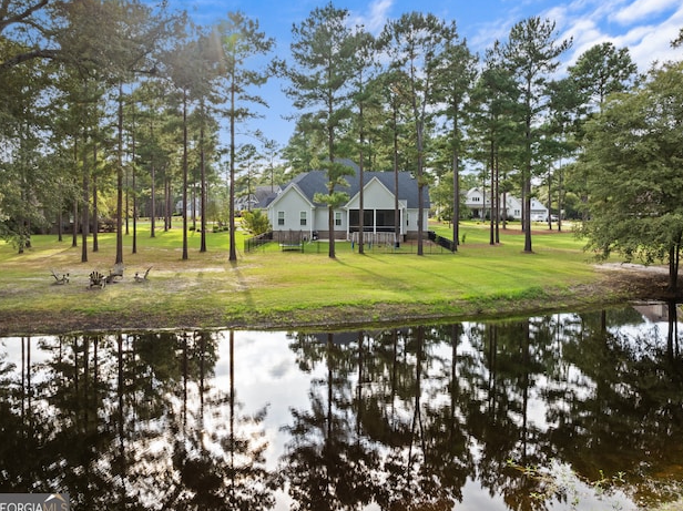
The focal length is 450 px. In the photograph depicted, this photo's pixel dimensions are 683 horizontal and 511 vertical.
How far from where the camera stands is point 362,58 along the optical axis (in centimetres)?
2799

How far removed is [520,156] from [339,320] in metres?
22.7

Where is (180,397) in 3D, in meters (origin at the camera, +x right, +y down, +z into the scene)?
(-3.36, 2.95, 9.31)

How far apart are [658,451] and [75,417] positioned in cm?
996

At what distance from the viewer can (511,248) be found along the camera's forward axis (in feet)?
118

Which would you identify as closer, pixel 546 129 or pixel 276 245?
pixel 546 129

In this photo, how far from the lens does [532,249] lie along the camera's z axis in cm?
3501

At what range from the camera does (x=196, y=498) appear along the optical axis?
19.5 feet

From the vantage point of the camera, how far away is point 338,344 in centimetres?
1309

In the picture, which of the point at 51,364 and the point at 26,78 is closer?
the point at 51,364

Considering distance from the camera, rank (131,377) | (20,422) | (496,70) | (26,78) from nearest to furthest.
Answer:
(20,422) < (131,377) < (26,78) < (496,70)

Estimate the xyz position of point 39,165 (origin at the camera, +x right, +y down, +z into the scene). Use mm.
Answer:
(-9874, -2937, 14631)

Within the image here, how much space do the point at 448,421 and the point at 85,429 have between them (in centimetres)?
642

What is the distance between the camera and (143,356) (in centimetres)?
1179

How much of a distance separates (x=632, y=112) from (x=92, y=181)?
98.1 feet

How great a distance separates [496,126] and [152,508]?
3310cm

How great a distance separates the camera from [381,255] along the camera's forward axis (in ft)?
103

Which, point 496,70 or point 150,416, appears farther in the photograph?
point 496,70

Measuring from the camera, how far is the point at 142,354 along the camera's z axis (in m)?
12.0

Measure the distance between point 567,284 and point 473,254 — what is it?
11324mm

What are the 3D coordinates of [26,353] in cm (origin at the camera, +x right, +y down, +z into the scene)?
(-837, 259, 1189)

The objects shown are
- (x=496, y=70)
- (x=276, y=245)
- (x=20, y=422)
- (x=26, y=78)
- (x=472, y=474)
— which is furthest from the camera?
(x=276, y=245)

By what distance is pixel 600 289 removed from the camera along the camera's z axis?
799 inches
